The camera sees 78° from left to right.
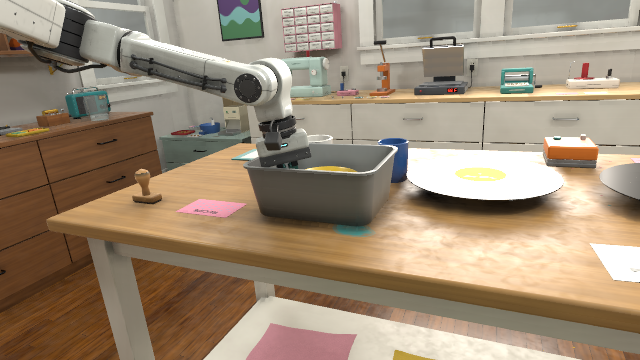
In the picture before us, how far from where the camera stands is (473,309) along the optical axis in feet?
1.893

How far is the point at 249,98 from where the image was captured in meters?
0.623

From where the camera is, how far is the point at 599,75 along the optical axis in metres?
2.472

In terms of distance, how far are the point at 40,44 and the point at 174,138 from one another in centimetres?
290.4

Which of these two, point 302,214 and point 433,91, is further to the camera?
point 433,91

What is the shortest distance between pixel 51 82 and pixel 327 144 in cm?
258.1

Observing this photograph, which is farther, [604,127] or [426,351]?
[604,127]

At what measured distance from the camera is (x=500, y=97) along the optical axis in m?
2.172

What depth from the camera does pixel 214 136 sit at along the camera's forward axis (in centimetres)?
327.6

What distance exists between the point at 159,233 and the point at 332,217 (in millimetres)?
319

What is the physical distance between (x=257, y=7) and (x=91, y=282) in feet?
7.703

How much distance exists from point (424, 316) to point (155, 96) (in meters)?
2.868

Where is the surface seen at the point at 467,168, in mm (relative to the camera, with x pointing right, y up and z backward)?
(323, 25, -867)

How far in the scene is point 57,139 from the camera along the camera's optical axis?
2.099 meters

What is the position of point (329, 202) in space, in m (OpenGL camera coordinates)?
(0.017, -0.039, -0.690)

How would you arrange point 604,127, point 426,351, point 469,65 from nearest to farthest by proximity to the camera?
point 426,351, point 604,127, point 469,65

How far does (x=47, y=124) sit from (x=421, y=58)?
2.423 m

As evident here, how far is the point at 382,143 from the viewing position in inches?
36.76

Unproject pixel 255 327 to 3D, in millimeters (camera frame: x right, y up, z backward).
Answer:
(-220, -503, -1352)

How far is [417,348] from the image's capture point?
1.206 meters

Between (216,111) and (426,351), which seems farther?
(216,111)

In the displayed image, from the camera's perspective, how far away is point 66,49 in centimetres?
61.9

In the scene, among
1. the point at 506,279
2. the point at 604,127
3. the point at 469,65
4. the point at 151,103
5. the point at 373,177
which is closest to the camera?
the point at 506,279
